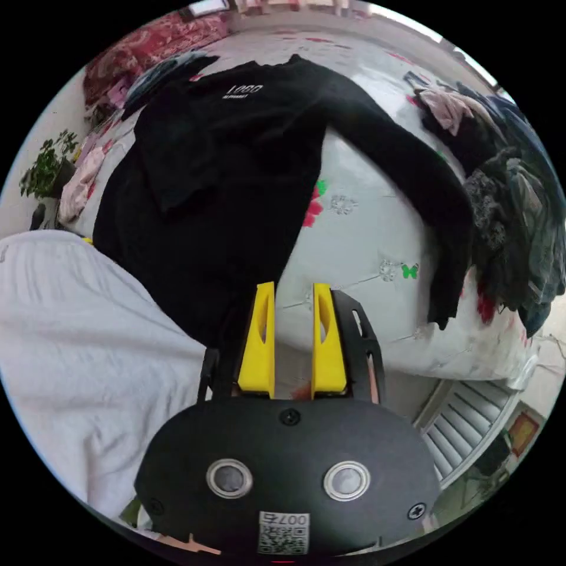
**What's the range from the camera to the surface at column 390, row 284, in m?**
Approximately 0.233 metres.

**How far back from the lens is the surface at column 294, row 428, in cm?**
Approximately 4.1 centimetres.

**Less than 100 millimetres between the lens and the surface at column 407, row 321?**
No.

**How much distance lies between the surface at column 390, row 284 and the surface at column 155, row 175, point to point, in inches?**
Approximately 19.0 inches.

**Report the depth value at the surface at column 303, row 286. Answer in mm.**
Approximately 239 millimetres.

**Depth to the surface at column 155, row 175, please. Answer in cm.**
Approximately 22.3 centimetres.

